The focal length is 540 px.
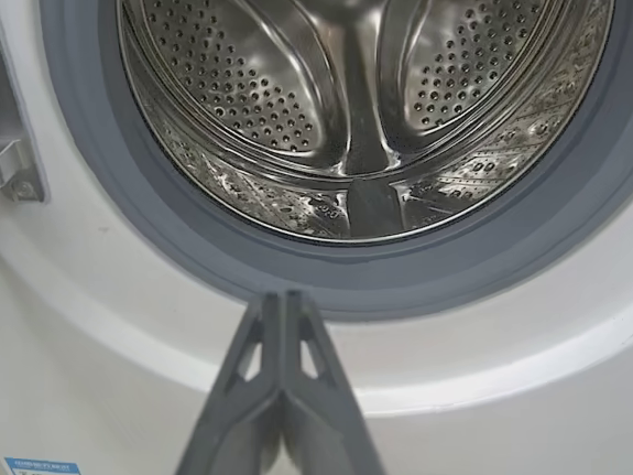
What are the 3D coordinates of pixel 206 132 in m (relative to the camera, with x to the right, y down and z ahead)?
(-0.145, -0.137, 0.717)

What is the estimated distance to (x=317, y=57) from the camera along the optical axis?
0.661 meters

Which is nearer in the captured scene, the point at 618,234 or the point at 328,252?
the point at 618,234

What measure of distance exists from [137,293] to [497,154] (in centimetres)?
45.4

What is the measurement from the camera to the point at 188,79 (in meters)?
0.690

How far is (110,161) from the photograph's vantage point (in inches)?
12.62

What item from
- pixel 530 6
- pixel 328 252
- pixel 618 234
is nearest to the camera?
pixel 618 234

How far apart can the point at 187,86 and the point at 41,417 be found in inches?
17.13

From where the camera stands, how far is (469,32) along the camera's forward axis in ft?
2.170

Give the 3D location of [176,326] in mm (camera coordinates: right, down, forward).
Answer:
(-104, 66, 395)

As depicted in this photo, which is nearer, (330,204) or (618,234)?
(618,234)

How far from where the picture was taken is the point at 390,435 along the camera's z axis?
425 mm

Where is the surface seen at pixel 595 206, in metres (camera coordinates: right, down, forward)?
(0.166, -0.018, 0.331)

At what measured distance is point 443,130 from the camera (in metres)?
0.724

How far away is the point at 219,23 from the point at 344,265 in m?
0.385

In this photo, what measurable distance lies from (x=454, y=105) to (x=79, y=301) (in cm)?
52.4

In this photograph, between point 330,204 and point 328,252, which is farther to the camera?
point 330,204

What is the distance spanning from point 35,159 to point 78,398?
0.200 metres

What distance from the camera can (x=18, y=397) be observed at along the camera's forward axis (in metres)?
0.416

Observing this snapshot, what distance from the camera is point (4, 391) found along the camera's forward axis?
0.412 meters

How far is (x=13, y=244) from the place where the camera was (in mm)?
346

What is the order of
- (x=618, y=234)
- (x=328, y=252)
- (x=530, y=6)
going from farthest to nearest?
(x=530, y=6) → (x=328, y=252) → (x=618, y=234)

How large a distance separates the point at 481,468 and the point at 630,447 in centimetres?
11.8
